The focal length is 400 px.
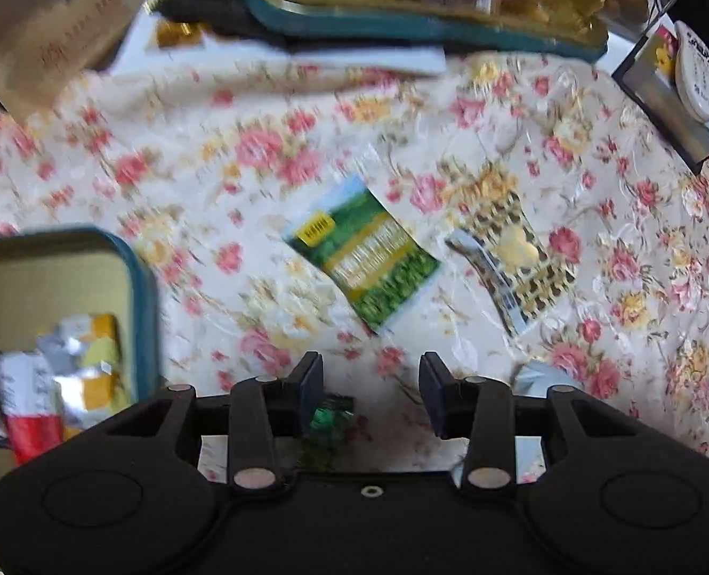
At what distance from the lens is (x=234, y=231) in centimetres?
21.0

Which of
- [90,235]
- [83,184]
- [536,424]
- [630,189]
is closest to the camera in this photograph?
[536,424]

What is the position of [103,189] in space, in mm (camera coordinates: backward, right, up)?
(-207, -158, 59)

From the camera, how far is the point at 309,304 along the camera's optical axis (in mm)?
207

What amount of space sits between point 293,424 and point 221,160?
0.568 ft

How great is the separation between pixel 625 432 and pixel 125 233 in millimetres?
243

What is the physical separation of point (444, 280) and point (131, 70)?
0.24 meters

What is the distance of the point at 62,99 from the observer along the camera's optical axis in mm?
197

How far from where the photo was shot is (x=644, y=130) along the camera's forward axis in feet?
0.84

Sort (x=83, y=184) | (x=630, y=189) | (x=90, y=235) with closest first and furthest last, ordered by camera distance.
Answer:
(x=90, y=235)
(x=83, y=184)
(x=630, y=189)

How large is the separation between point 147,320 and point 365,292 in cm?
11.2

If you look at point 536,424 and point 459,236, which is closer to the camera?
point 536,424

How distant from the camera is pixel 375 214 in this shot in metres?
0.21

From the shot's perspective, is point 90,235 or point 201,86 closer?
point 90,235

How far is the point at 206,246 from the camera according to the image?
0.680 ft

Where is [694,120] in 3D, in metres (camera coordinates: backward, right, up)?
(-0.231, 0.301, 0.145)

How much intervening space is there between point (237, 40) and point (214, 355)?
0.663 ft

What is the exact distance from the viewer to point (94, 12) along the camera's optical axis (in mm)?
186

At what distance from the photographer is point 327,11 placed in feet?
0.61

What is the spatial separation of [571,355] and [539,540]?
20.0cm

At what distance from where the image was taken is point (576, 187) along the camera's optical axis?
0.23 meters

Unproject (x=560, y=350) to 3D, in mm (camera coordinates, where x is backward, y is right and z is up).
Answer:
(-214, 123, -39)
